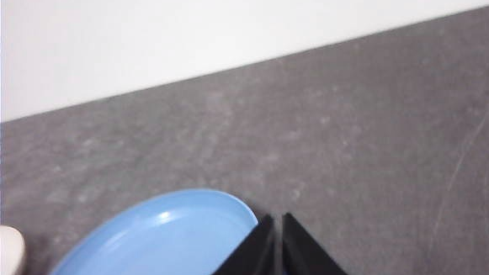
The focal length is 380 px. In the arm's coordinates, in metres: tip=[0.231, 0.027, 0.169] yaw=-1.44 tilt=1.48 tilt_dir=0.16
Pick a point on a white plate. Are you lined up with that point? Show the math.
White plate: pixel (9, 262)
Spot straight below the gripper: below the image
Gap right in the image ~ -0.332 m
Gap up in the image ~ 0.198 m
Image right, in the arm's axes = (cos(yaw), sin(yaw)) = (cos(-1.44), sin(-1.44)) = (0.130, -0.991)
Image up, in the arm's axes = (-sin(yaw), cos(yaw)) = (0.991, 0.130)
Move = gap right * image right + gap up * image up = -0.332 * (0.130, -0.991) + 0.198 * (0.991, 0.130) = (0.153, 0.355) m
New position = tip + move = (0.231, 0.027) + (0.153, 0.355) = (0.384, 0.382) m
Distance to move = sqrt(0.153**2 + 0.355**2) = 0.387 m
Lined up (within 0.02 m)? 0.387 >= 0.02, so no
